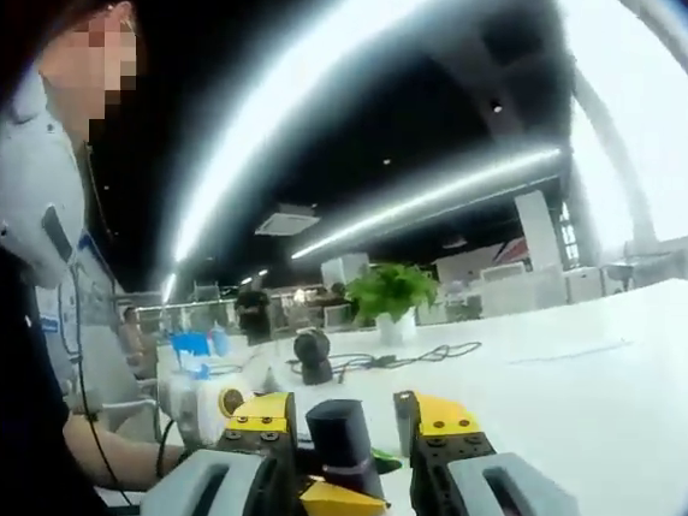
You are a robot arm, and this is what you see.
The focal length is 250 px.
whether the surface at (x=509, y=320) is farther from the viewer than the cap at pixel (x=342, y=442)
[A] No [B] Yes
B
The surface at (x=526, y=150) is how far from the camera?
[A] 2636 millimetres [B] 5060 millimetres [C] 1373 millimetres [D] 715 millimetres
A
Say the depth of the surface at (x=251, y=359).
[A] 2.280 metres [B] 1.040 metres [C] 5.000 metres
B
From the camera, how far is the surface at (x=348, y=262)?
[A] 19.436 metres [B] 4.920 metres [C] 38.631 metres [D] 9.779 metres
B
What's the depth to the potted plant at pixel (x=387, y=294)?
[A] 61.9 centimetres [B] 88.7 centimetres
B
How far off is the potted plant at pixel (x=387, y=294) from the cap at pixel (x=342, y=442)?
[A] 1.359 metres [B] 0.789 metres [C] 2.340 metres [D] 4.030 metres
B
